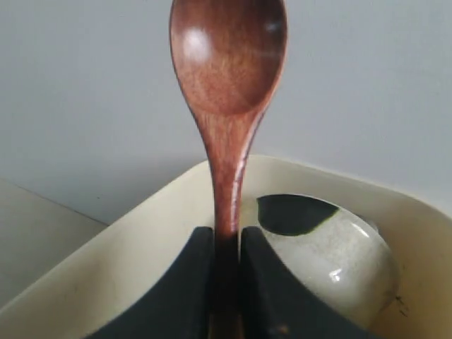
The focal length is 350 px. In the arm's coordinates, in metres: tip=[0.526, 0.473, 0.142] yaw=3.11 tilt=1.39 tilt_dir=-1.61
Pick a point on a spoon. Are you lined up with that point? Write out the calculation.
Spoon: pixel (227, 56)
Where the gripper would land if lowered straight down: (228, 253)
Gap right in the image: about -0.002 m
Gap up in the image: about 0.023 m
Image right, in the arm's axes = (cos(yaw), sin(yaw)) = (cos(3.11), sin(3.11)) = (-1.000, 0.032)
Image up, in the arm's axes = (-sin(yaw), cos(yaw)) = (-0.032, -1.000)
Move = gap right * image right + gap up * image up = -0.002 * (-1.000, 0.032) + 0.023 * (-0.032, -1.000) = (0.001, -0.023) m
New position = tip + move = (0.526, 0.473) + (0.001, -0.023) = (0.527, 0.450) m
Length of the move = sqrt(0.001^2 + (-0.023)^2) = 0.023 m
Lined up (within 0.02 m)? 0.023 >= 0.02, so no
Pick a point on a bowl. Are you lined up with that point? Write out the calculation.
Bowl: pixel (332, 261)
Where the gripper would land if lowered straight down: (228, 253)
Gap right in the image: about 0.066 m
Gap up in the image: about 0.062 m, after correcting for the viewing angle (in raw pixels, the point is below the landing spot)
Image right, in the arm's axes = (cos(yaw), sin(yaw)) = (cos(3.11), sin(3.11)) = (-1.000, 0.032)
Image up, in the arm's axes = (-sin(yaw), cos(yaw)) = (-0.032, -1.000)
Move = gap right * image right + gap up * image up = 0.066 * (-1.000, 0.032) + 0.062 * (-0.032, -1.000) = (-0.068, -0.060) m
New position = tip + move = (0.526, 0.473) + (-0.068, -0.060) = (0.458, 0.413) m
Length of the move = sqrt((-0.068)^2 + (-0.060)^2) = 0.091 m
Lined up (within 0.02 m)? 0.091 >= 0.02, so no
